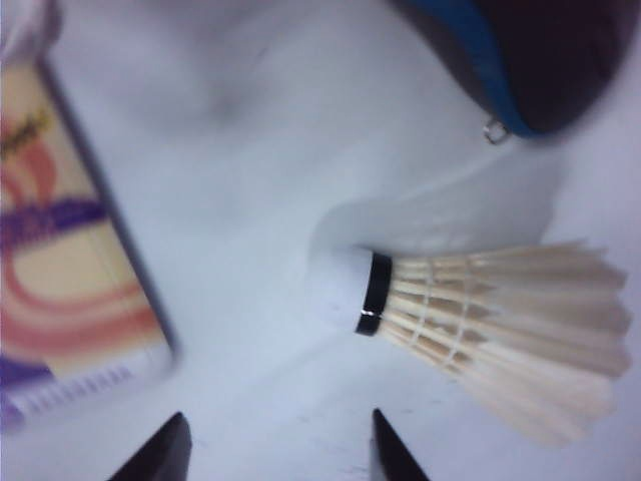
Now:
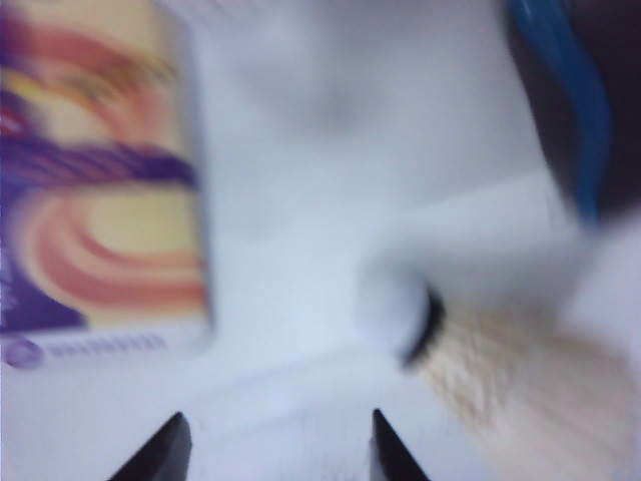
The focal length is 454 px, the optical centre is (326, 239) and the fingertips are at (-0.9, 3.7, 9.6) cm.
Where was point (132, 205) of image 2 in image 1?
[51, 256]
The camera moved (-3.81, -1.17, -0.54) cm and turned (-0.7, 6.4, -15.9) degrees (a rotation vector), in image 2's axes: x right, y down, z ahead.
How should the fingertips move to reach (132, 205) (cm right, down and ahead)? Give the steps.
Match in image 1: (51, 256)
Lens distortion: small
Corrected for the turn = (51, 256) rotated by (0.7, -6.4, 15.9) degrees = (-16, 162)
Shift in x = -16 - 132 = -148 px
Pixels from centre = -16 - 326 = -342 px
Depth = (focal length * move right - pixels from centre * move ahead) / shift = (454 * (-3.81) - (-342) * (-0.54)) / (-148) = (-1729.74 - 184.68) / (-148) = -1914.42 / (-148) = 12.9 cm
Right of the camera = (x - centre x) * depth / focal length = (132 - 326) * 12.9 / 454 = -5.5 cm
Down from the camera = (y - centre y) * depth / focal length = (205 - 239) * 12.9 / 454 = -1.0 cm
From the fingertips = (right, down, depth) - fingertips = (-5.5, -1.0, 12.9) - (-0.9, 3.7, 9.6) = (-4.6, -4.7, 3.3) cm
Between the fingers? no
